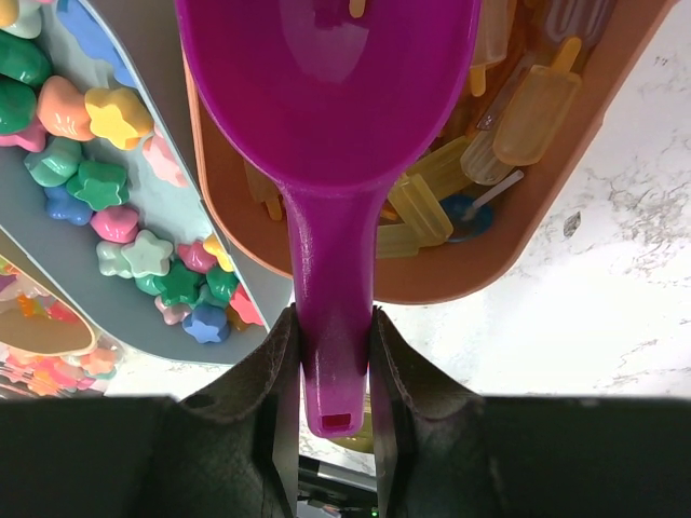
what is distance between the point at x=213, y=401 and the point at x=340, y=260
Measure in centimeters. 5.0
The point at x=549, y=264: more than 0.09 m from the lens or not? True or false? True
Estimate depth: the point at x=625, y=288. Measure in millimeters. 187
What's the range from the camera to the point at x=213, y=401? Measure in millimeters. 72
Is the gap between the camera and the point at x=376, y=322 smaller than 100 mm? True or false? False
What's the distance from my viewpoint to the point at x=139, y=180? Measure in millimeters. 189
